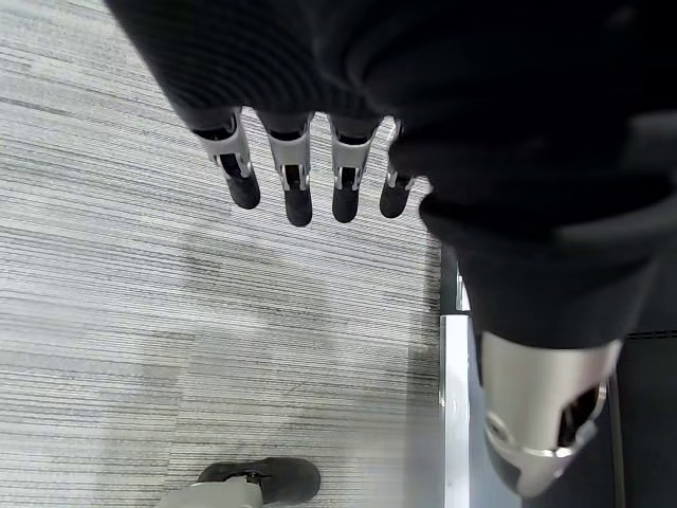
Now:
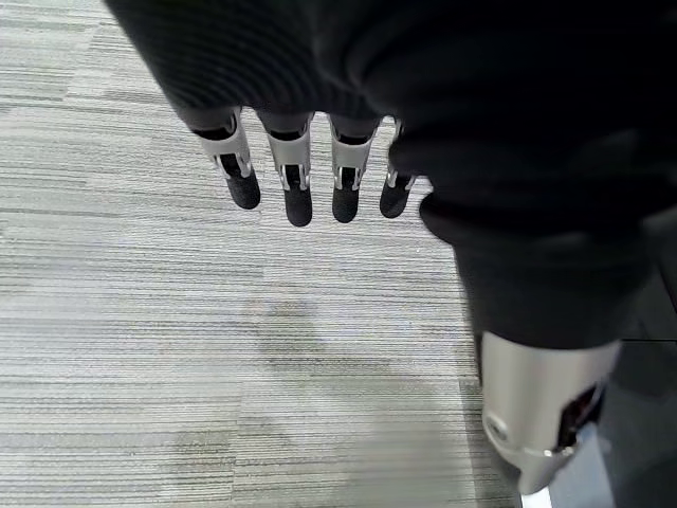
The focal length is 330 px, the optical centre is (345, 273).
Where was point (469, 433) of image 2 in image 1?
[409, 393]
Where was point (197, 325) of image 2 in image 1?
[152, 255]
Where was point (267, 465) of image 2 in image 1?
[214, 402]
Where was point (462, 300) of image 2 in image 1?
[427, 273]
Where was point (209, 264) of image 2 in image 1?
[172, 190]
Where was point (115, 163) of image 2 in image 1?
[68, 48]
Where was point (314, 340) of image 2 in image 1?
[277, 289]
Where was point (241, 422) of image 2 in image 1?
[192, 360]
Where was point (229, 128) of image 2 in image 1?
on the gripper
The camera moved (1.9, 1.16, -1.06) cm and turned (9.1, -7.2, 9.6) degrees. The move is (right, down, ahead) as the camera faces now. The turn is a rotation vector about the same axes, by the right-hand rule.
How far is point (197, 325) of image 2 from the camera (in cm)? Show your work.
In image 1: (152, 255)
Lens distortion: small
Without the rotation = (152, 255) rotated by (-9.1, 7.2, -9.6) degrees = (206, 334)
Shift in x = 206 - 197 = 9 px, too small to triangulate
Depth by eye ≈ 46.8 cm
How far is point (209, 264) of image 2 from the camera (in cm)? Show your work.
In image 1: (172, 190)
Lens distortion: small
Without the rotation = (172, 190) rotated by (-9.1, 7.2, -9.6) degrees = (218, 271)
Shift in x = 218 - 209 = 9 px, too small to triangulate
Depth by eye ≈ 50.7 cm
